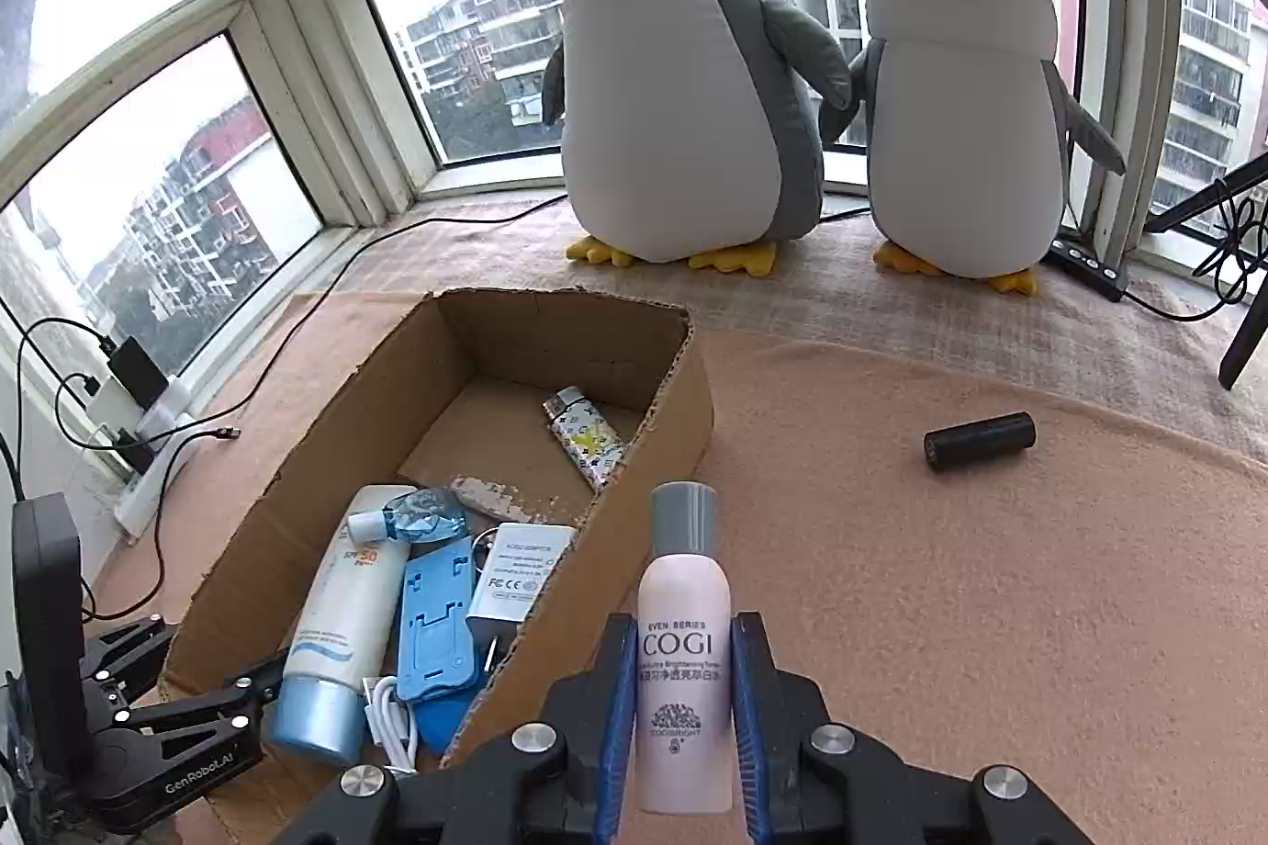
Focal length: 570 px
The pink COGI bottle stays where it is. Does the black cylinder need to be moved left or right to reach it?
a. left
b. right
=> a
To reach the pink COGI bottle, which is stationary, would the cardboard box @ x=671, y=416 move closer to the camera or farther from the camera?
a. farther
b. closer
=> b
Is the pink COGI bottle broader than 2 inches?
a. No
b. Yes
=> a
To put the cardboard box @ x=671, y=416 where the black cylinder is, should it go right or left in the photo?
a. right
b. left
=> a
